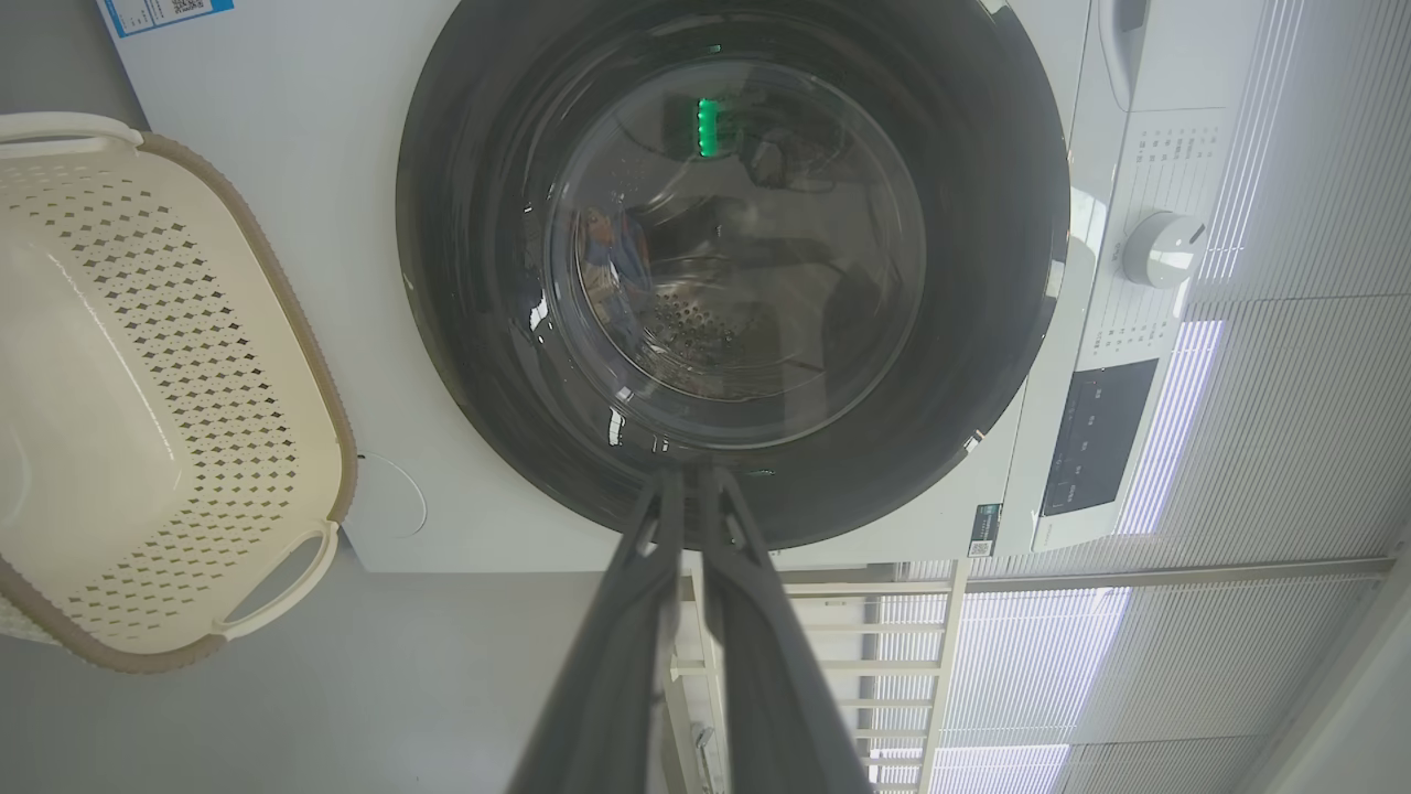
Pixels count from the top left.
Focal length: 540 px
the knob est. width ... 5.3 cm
depth of the basket ... 41.0 cm
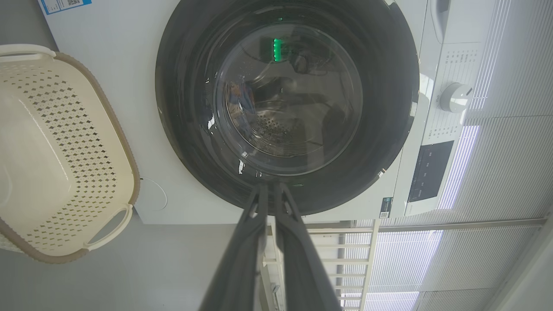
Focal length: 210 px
depth of the cream basket ... 41.0 cm
